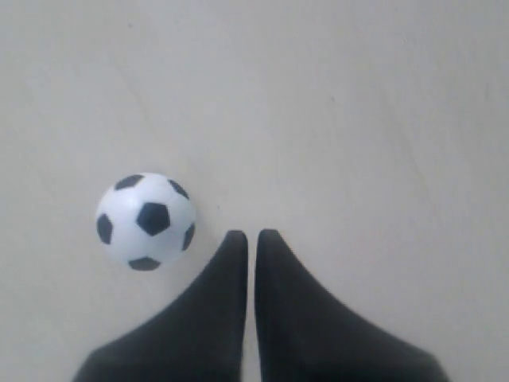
- What is the separation between the fingertips and the soccer ball at (145, 221)? Tell me briefly.
- Roughly 0.04 metres.
